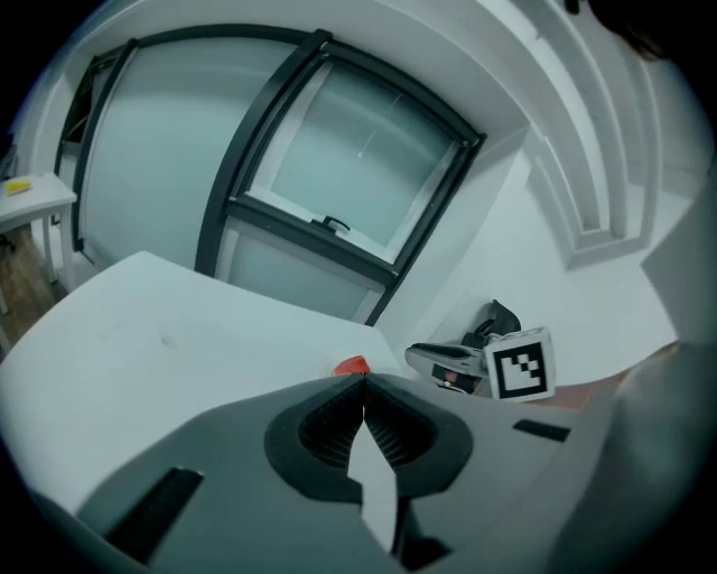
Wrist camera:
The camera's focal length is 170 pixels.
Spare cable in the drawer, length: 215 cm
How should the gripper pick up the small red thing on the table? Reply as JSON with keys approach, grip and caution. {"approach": "move in slowly with the jaws open on either side of it", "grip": "close gently until it is held, then lift", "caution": "stay clear of the grey device and marker cube to the right"}
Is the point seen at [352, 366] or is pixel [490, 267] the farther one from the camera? pixel [490, 267]
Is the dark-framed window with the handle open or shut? It looks shut.
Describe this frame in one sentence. A fisheye wrist view shows a gripper over a white table with a small red object just past its tips, a grey device with a black-and-white marker cube to the right, and dark-framed frosted windows behind.
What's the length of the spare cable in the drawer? The spare cable is 215 cm long.
